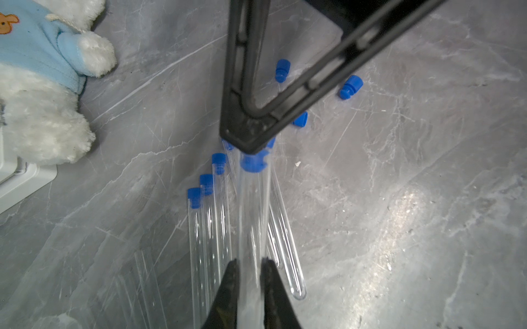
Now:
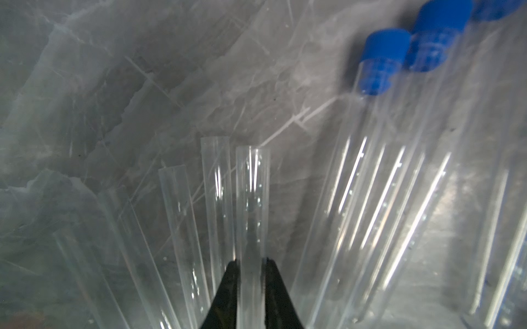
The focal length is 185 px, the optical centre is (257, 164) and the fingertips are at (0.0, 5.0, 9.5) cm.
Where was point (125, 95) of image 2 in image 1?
[95, 247]
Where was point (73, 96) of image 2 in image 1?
[64, 259]
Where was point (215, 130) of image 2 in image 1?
[143, 246]
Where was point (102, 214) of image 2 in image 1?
out of view
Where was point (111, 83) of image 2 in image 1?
[87, 243]
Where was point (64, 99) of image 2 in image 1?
[58, 263]
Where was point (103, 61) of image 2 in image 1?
[83, 233]
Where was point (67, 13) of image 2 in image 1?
[63, 216]
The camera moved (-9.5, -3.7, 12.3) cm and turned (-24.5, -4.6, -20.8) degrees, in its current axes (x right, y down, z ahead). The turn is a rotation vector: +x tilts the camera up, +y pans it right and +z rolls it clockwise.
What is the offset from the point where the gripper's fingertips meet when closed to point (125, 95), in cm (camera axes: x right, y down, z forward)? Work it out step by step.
In image 1: (95, 247)
Lens distortion: small, but non-square pixels can throw off triangulation
Depth by eye ≈ 12.0 cm
Right of the camera ≈ -8.7 cm
Down from the camera ≈ -4.2 cm
Offset = (right, down, depth) - fingertips = (-8.7, -4.2, 12.0) - (0.0, 5.0, 9.5) = (-8.7, -9.2, 2.5) cm
Between the fingers? no
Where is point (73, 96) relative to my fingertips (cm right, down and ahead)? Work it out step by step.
In image 1: (64, 259)
Lens distortion: small, but non-square pixels can throw off triangulation
Depth by eye ≈ 13.2 cm
Right of the camera ≈ -13.2 cm
Down from the camera ≈ -4.6 cm
Offset = (right, down, depth) - fingertips = (-13.2, -4.6, 13.2) - (0.0, 5.0, 9.5) = (-13.2, -9.6, 3.7) cm
Between the fingers? no
